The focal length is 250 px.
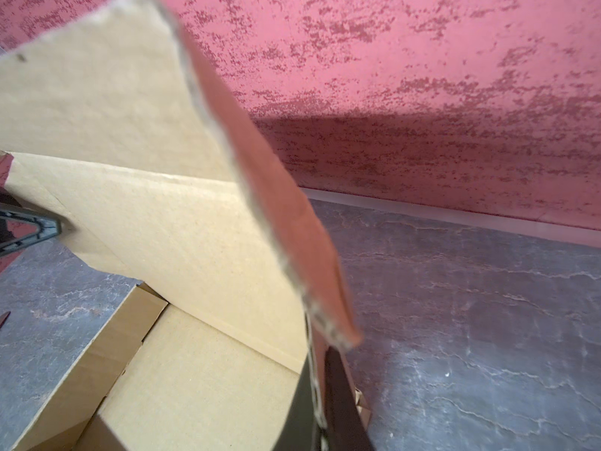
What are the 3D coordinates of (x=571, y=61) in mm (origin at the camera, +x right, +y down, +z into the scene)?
(176, -100, 149)

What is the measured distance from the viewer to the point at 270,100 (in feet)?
0.979

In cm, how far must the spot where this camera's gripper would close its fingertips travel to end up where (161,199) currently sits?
9.1

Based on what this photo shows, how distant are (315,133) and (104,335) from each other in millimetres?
307

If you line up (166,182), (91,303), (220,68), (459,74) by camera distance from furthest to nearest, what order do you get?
1. (91,303)
2. (220,68)
3. (459,74)
4. (166,182)

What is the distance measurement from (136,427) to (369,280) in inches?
10.52

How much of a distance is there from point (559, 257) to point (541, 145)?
0.099m

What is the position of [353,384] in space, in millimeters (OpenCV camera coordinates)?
(47, 129, 219)

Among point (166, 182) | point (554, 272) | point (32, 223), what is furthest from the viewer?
point (32, 223)

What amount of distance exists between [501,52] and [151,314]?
0.402 m

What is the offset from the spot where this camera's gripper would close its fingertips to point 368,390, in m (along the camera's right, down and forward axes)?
(0.051, 0.084, 0.121)

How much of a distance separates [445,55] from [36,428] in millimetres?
458

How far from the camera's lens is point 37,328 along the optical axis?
426 mm

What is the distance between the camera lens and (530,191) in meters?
0.229

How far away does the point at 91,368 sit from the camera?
27.8 centimetres

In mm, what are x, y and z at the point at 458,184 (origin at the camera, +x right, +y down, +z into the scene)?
(174, -42, 264)

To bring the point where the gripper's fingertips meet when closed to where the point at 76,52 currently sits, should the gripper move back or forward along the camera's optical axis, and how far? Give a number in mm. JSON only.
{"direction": "back", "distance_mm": 39}

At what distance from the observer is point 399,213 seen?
303mm

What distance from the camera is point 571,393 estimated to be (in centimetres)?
16.8

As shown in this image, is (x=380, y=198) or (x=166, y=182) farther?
(x=380, y=198)

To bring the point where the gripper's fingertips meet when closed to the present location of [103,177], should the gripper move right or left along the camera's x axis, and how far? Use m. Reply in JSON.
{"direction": "left", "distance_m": 0.099}

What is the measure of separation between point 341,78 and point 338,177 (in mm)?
137

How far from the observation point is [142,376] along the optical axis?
11.31 inches

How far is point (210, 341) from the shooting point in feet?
0.919

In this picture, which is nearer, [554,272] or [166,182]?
[166,182]

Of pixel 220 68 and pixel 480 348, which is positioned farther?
pixel 220 68

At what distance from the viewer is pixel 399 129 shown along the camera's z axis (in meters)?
0.247
